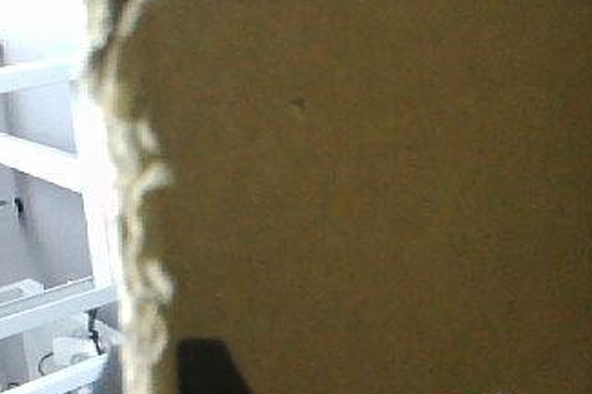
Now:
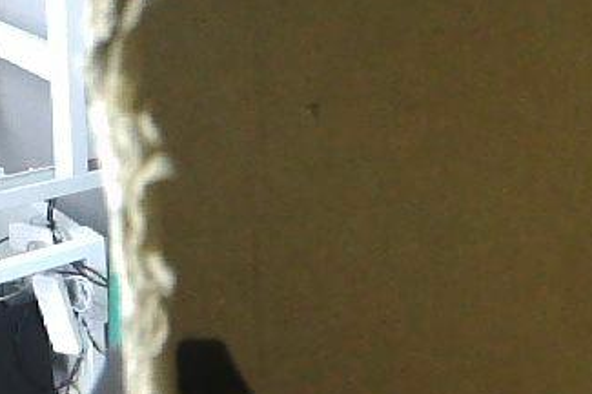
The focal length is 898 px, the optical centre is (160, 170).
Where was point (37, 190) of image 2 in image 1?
[77, 302]
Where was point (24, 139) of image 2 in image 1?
[61, 254]
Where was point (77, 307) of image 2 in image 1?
out of view
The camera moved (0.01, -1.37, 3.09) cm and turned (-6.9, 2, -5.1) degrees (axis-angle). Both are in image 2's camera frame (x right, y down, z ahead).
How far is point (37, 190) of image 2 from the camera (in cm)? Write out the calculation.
Same point in image 1: (77, 302)
Lens distortion: small
With the camera's turn undone = (77, 302) rotated by (6.9, -2, 5.1) degrees = (40, 184)
Disparity in y = 184 − 190 = -6 px, too small to triangulate
Estimated depth ≈ 214.3 cm
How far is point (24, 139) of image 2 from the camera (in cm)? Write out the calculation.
Same point in image 1: (61, 254)
Lens distortion: small
With the camera's turn undone = (61, 254) rotated by (6.9, -2, 5.1) degrees = (27, 135)
Disparity in y = 135 − 139 = -4 px, too small to triangulate
Estimated depth ≈ 269.8 cm
